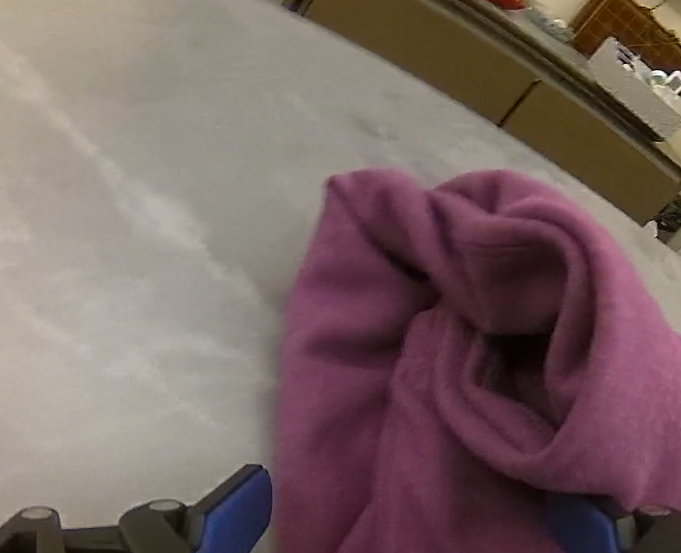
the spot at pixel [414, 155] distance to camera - 370 millimetres
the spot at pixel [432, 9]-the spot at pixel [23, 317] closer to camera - the spot at pixel [23, 317]
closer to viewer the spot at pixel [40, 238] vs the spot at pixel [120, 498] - the spot at pixel [120, 498]
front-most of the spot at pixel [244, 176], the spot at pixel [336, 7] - the spot at pixel [244, 176]
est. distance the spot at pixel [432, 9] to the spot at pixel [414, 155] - 1007 millimetres
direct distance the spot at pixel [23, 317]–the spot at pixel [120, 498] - 66 millimetres
